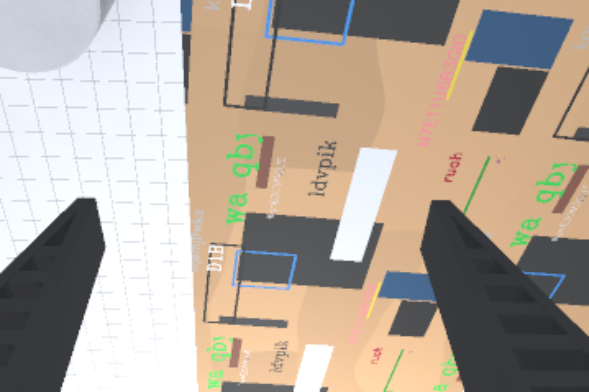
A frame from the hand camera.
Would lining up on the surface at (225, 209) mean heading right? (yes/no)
no
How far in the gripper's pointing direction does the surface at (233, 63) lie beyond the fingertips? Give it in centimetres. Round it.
14
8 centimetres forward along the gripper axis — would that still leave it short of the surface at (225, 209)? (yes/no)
yes
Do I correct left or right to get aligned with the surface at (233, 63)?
left
